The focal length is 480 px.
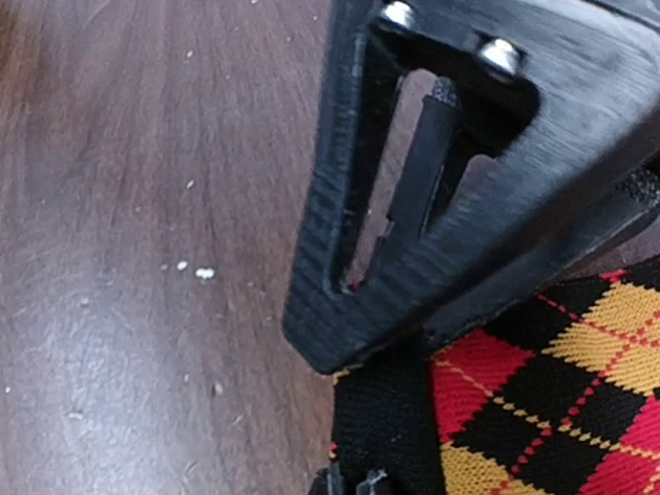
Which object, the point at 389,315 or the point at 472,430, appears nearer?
the point at 389,315

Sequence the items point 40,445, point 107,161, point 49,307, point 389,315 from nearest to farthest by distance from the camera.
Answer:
point 389,315
point 40,445
point 49,307
point 107,161

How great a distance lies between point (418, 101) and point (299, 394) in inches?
4.42

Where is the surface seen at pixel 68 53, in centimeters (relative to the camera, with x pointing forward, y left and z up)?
(18.0, 11.6, 8.5)

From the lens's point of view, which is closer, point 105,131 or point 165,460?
point 165,460

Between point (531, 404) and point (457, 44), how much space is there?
85mm

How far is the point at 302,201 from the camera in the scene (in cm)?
14.2

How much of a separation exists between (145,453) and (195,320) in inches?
1.43

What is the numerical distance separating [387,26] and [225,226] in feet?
0.259

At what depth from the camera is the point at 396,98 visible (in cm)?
8.8

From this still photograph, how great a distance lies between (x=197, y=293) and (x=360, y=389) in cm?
5.1

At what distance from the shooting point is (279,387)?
0.113 m

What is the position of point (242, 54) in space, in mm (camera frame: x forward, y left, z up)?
(180, 35, 76)

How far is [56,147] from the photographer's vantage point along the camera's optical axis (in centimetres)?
15.0

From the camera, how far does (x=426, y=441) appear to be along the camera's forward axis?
96 millimetres

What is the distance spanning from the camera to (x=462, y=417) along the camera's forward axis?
104 millimetres

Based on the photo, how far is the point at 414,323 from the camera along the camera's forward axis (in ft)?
0.259

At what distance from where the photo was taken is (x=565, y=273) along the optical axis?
9.8 centimetres

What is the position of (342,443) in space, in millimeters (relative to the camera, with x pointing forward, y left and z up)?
(97, -2, -42)

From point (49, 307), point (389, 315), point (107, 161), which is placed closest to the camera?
point (389, 315)

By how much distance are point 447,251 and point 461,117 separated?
56 millimetres

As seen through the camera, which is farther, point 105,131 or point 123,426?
point 105,131

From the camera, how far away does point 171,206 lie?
0.139 meters
